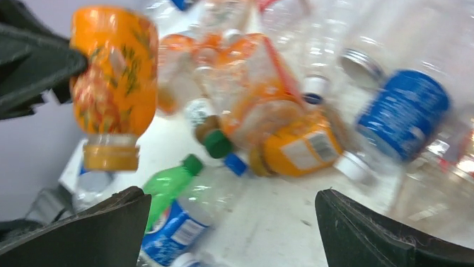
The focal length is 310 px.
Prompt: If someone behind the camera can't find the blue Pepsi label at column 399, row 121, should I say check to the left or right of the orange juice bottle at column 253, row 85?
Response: right

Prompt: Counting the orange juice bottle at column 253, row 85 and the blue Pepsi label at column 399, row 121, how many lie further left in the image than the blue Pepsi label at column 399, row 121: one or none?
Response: one

